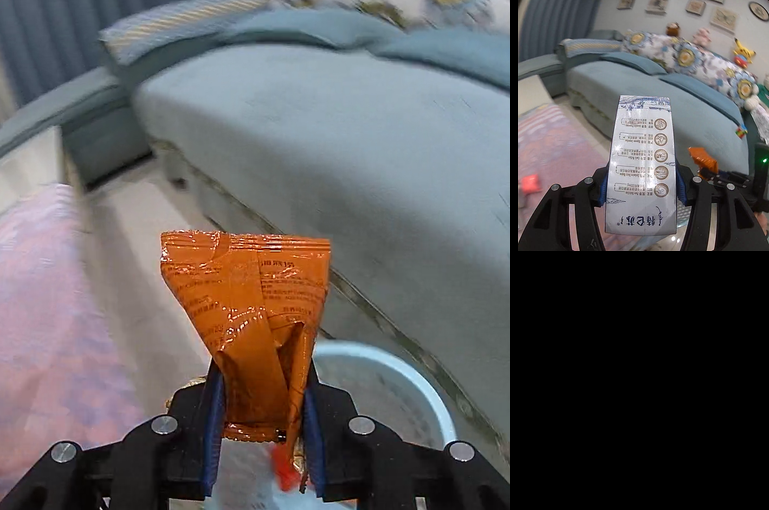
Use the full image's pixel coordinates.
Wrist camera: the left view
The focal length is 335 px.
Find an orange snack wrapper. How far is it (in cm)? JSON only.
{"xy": [251, 310], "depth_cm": 10.0}
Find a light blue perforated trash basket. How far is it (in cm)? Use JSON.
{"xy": [421, 390], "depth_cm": 32.3}
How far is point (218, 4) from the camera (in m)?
0.929
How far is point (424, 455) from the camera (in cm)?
6.6
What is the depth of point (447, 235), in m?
0.276
